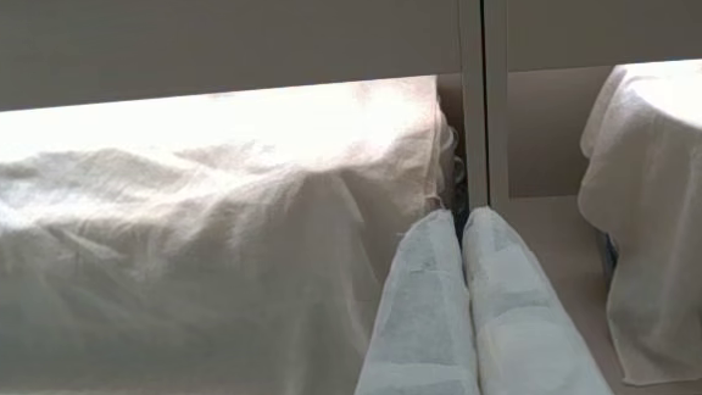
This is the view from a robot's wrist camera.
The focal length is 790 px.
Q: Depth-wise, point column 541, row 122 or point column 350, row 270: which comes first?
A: point column 350, row 270
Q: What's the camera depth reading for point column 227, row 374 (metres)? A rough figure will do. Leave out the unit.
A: 0.86
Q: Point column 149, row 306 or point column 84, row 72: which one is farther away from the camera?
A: point column 149, row 306
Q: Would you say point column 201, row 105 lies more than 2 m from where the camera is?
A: nope
